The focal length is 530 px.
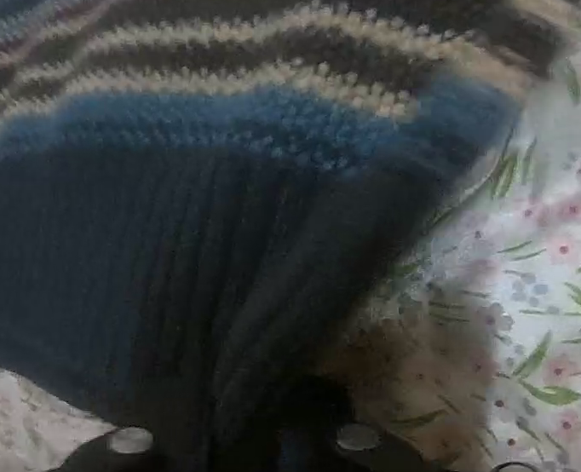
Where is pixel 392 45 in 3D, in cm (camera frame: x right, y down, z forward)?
(2.5, -4.5, 11.7)

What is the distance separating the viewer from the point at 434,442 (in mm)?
110

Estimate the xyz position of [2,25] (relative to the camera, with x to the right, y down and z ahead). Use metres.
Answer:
(-0.155, -0.114, 0.236)

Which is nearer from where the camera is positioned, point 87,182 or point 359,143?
point 359,143

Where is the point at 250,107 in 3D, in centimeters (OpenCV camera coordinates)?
(-1.1, -3.4, 13.6)

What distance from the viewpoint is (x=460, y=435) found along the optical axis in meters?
0.106

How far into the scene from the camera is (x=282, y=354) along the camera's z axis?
4.16 inches

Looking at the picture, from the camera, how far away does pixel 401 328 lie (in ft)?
0.376

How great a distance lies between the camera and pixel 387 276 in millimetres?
115

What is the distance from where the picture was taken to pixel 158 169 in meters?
0.152

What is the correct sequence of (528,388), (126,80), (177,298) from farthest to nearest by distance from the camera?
(126,80) → (177,298) → (528,388)

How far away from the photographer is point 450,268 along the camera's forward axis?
0.106 metres

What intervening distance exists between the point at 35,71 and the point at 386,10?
16.4 cm

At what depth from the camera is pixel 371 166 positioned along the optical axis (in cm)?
11.3

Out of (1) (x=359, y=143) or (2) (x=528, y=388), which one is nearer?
(2) (x=528, y=388)

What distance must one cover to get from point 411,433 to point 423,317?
0.092 feet

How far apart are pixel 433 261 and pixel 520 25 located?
0.055 meters

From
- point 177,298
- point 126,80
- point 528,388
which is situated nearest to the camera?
point 528,388

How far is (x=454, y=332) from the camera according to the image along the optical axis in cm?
10.7

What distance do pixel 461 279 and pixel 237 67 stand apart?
3.40 inches

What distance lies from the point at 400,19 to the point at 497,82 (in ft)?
0.099
